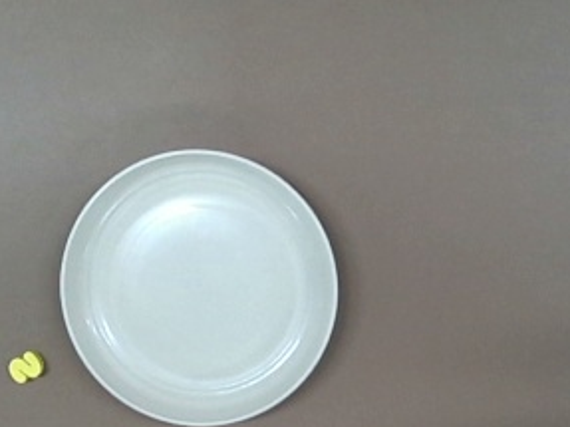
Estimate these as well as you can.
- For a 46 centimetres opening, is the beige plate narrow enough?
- Yes.
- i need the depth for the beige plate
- ~56.8 centimetres.
